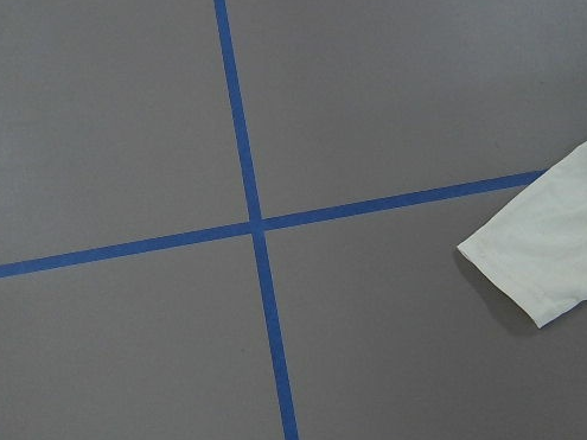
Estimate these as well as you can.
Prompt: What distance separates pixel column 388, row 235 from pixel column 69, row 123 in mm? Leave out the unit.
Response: 283

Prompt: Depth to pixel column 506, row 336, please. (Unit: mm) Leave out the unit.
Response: 420

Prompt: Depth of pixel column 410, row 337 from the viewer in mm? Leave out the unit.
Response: 421

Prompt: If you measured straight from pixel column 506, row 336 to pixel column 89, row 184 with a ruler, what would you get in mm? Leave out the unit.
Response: 351

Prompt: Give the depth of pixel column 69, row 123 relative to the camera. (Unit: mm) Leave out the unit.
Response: 466

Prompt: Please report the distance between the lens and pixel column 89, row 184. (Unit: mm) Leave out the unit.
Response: 453

